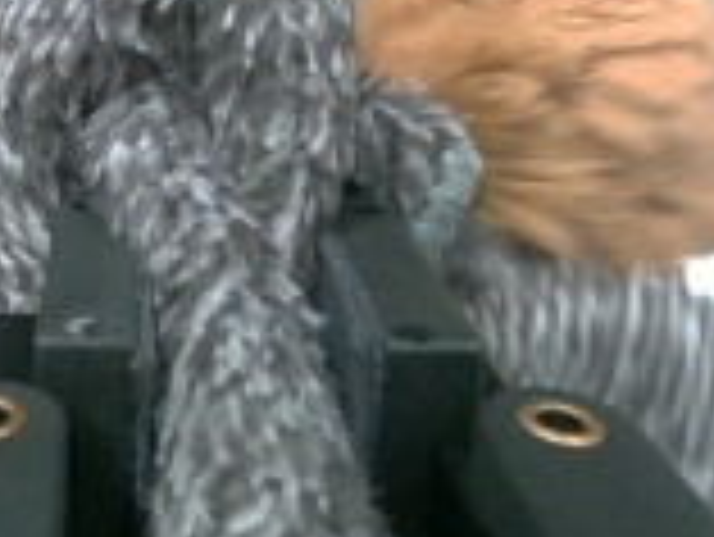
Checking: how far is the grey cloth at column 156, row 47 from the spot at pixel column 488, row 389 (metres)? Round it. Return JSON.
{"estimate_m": 0.04}

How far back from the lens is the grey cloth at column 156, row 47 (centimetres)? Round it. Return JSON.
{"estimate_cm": 10}

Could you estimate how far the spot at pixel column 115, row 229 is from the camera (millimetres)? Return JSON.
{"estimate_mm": 89}

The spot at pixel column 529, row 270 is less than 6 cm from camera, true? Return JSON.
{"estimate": false}

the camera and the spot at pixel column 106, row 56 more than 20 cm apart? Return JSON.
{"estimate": false}

